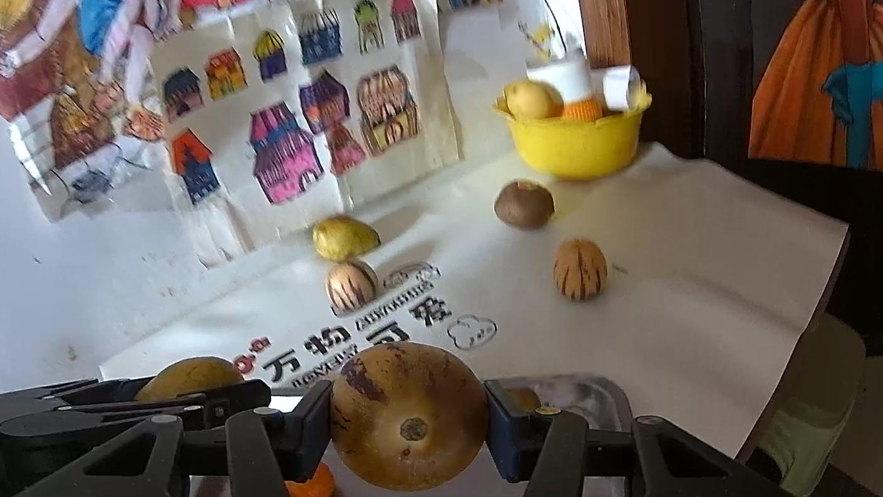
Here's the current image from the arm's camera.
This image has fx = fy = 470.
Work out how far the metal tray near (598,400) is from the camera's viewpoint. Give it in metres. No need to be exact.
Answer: About 0.30 metres.
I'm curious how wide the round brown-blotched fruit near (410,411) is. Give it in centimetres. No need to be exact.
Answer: 4 centimetres or so.
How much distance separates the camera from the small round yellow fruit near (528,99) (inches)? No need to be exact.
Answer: 20 inches.
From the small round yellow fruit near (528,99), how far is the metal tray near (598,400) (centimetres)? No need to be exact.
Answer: That's roughly 35 centimetres.
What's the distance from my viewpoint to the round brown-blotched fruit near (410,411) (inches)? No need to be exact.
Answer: Roughly 4 inches.
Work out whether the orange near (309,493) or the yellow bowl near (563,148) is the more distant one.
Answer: The more distant is the yellow bowl.
